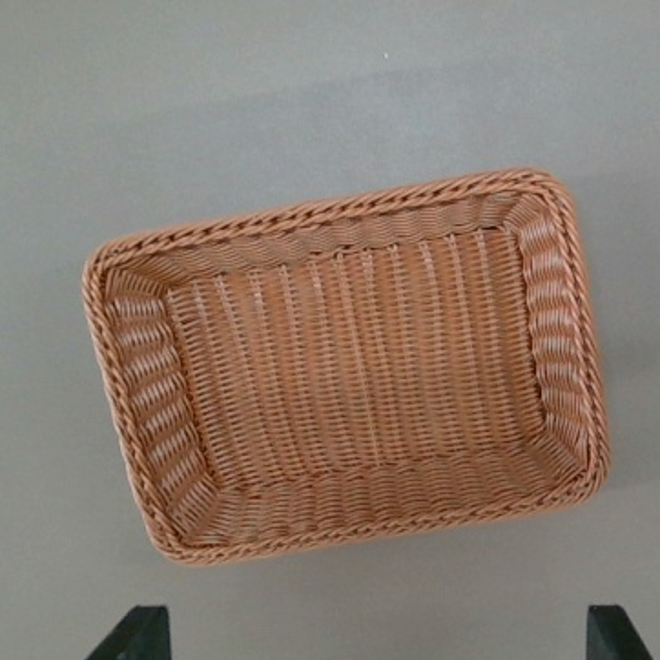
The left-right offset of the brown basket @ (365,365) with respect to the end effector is 3.7 centimeters left.
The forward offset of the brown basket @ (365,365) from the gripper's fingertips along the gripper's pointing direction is 39.1 centimeters.
